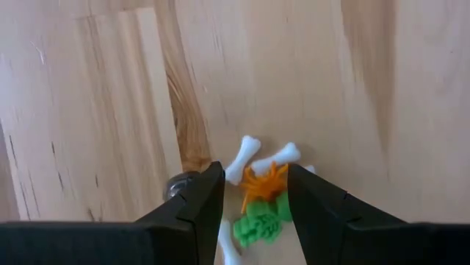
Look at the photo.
What's the forward offset of the orange spider near (263, 187) from the fingertips along the tool axis? Measure in inches. Just the number.
0.2
Q: fingertip offset to the green toy near (258, 225) in gripper frame? Measure in inches. Just the number. Count right and up and forward as positive.
+0.0, -1.0, -0.2
how much sideways and how much vertical for the gripper to target the orange spider near (263, 187)
Measure in inches. Just the number. Count right and up as positive.
+0.1, -0.4
